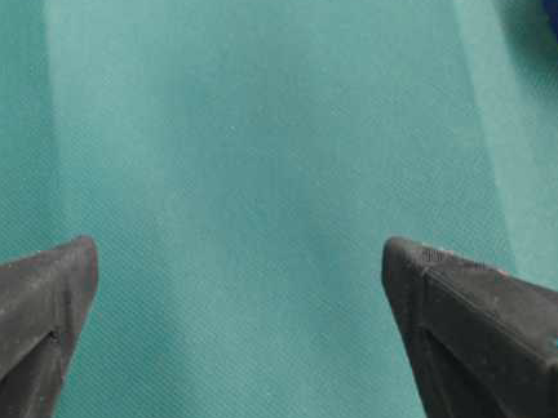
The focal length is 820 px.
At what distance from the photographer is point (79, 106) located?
0.255 meters

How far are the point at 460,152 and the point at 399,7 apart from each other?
0.162ft

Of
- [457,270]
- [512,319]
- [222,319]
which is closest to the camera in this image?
[512,319]

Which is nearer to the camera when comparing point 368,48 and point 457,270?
point 457,270

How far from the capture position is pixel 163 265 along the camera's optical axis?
0.243 meters

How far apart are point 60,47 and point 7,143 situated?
36mm

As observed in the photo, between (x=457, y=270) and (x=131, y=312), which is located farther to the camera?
(x=131, y=312)

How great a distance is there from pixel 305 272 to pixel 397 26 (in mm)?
81

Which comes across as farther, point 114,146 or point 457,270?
point 114,146

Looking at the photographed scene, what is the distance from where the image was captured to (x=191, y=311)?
239 millimetres

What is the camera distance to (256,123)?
25.1 cm

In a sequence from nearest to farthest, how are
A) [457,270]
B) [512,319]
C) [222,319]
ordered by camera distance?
[512,319] < [457,270] < [222,319]

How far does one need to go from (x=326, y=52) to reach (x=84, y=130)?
0.078m

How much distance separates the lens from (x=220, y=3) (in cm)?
26.0

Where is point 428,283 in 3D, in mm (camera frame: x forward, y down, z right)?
(139, 12, 25)

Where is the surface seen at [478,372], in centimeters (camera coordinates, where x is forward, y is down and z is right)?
(11.9, 2.3, 2.8)

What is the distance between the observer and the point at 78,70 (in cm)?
25.8

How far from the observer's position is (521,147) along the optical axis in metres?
0.245

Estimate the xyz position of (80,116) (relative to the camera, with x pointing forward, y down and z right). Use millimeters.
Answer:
(254, -29, -62)

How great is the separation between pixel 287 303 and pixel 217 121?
0.060 m

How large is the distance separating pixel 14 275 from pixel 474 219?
0.149 m

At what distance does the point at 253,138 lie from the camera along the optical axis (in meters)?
0.250

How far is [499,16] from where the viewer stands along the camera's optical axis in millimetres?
253
